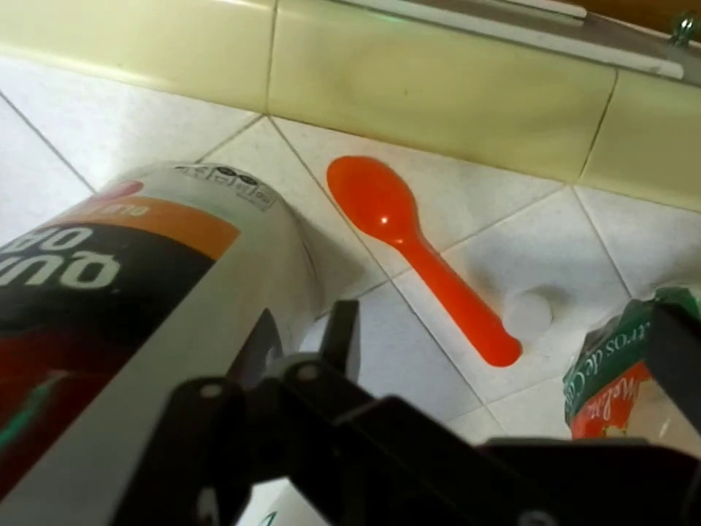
Which one is closer to the lens, the surface at column 534, row 299 or the surface at column 305, row 61, in this image? surface at column 305, row 61
Say the depth of the surface at column 552, row 264. I need it in centimetres. Number only. 27.8
How far would I have to move to get from the surface at column 552, row 264 to the surface at column 183, row 115 in a straight line in centimetres? Number only. 20.4
What distance separates the surface at column 520, row 272 from the camera in centimetres? Number only. 28.3
How far away does the surface at column 183, row 115 sit from the point where this was shot in centimetres? Number only. 27.5
